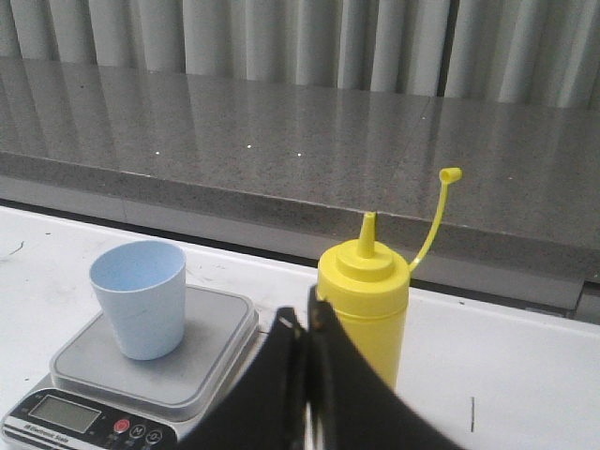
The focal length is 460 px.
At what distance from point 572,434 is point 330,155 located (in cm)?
46.8

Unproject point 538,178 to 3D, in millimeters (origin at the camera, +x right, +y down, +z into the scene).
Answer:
(334, -49, 644)

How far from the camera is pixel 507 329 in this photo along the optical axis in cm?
50.2

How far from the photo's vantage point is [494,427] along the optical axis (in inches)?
15.31

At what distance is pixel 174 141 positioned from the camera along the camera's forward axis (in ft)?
2.515

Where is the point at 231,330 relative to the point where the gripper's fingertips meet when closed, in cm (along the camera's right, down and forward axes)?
(-6.5, 7.7, 31.7)

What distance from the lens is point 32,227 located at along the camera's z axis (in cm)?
68.7

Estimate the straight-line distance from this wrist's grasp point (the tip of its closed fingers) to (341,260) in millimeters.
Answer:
186

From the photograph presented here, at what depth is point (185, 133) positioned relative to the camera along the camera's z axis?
80.6 centimetres

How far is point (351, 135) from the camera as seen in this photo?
0.815 meters

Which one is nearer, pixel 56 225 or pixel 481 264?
pixel 481 264

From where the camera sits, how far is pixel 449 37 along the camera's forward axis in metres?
1.043

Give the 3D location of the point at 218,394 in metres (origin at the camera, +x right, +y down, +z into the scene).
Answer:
(-0.068, 0.157, 0.405)

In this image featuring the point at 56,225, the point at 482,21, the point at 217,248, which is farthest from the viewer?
the point at 482,21

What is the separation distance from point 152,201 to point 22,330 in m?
0.225

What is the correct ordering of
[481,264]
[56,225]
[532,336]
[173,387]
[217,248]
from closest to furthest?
[173,387], [532,336], [481,264], [217,248], [56,225]

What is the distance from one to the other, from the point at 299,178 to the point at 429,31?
61.2 centimetres

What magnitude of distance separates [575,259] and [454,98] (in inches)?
27.19

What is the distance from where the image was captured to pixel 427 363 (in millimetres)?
454

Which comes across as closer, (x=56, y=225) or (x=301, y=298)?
(x=301, y=298)

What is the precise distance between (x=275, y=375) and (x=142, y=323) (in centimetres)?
32.2

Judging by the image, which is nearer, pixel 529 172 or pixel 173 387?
pixel 173 387

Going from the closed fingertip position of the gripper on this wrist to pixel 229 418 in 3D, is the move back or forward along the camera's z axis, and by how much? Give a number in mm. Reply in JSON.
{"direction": "back", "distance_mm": 48}

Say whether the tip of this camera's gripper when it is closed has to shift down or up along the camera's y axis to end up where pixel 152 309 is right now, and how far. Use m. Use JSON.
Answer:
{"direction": "down", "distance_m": 0.044}

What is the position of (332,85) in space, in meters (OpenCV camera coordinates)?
(0.091, -0.333, 1.198)

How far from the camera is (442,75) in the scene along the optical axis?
1.080m

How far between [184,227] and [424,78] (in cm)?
70.7
